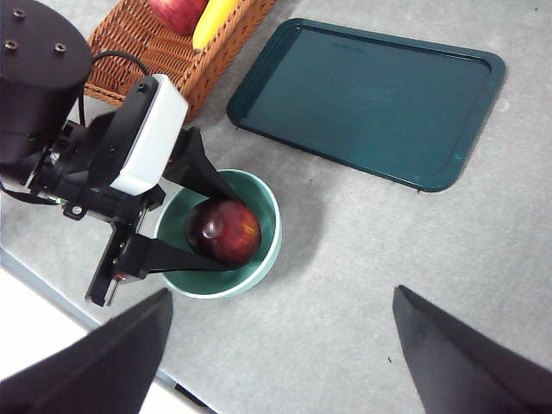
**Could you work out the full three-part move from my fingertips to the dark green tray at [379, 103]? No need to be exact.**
0.10 m right, then 0.02 m up, then 0.31 m forward

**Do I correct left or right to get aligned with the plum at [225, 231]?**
left

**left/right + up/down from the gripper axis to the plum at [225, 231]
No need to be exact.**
0.05 m left, then 0.06 m down

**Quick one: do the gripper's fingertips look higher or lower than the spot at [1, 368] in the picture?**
higher

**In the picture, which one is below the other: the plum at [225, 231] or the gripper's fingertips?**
the gripper's fingertips

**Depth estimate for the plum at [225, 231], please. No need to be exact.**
0.32 m

